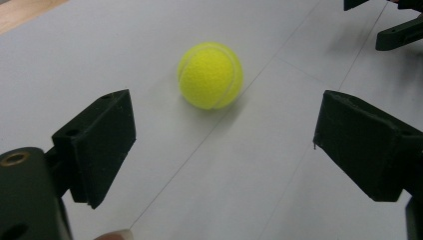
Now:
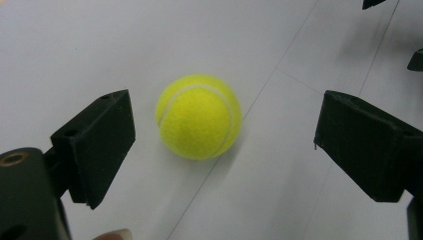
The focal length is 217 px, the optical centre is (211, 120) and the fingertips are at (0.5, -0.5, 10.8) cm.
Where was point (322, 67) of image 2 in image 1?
[314, 58]
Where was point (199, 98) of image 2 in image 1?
[210, 53]
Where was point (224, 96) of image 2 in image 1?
[230, 55]
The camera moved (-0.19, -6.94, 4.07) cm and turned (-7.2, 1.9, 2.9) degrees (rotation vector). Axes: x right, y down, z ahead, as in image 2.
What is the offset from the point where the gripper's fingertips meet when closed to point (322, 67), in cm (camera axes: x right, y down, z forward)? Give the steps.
Match in image 1: (314, 58)
Lens distortion: small
Corrected for the turn = (314, 58) rotated by (7.2, -1.9, -2.9) degrees = (306, 23)
Disparity in y = 23 - 67 = -44 px
Pixels from centre = 23 - 120 = -97 px
Depth = (focal length × move down - pixels from centre × move ahead) / disparity = (217 × (-6.94) - (-97) × 4.07) / (-44) = (-1505.98 - (-394.79)) / (-44) = -1111.19 / (-44) = 25.3 cm
Right of the camera ≈ 13.1 cm
Down from the camera ≈ -6.2 cm
From the fingertips = (right, down, depth) - fingertips = (13.1, -6.2, 25.3) - (0.5, -0.5, 10.8) = (12.6, -5.7, 14.5) cm
Between the fingers? no
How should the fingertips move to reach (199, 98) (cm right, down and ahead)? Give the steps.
Match in image 1: (210, 53)
Lens distortion: small
Corrected for the turn = (210, 53) rotated by (7.2, -1.9, -2.9) degrees = (198, 22)
Disparity in y = 22 - 98 = -76 px
Pixels from centre = 22 - 120 = -98 px
Depth = (focal length × move down - pixels from centre × move ahead) / disparity = (217 × (-6.94) - (-98) × 4.07) / (-76) = (-1505.98 - (-398.86)) / (-76) = -1107.12 / (-76) = 14.6 cm
Right of the camera = (x - centre x) × depth / focal length = (199 - 211) × 14.6 / 217 = -0.8 cm
Down from the camera = (y - centre y) × depth / focal length = (98 - 120) × 14.6 / 217 = -1.5 cm
From the fingertips = (right, down, depth) - fingertips = (-0.8, -1.5, 14.6) - (0.5, -0.5, 10.8) = (-1.3, -1.0, 3.8) cm
Between the fingers? no
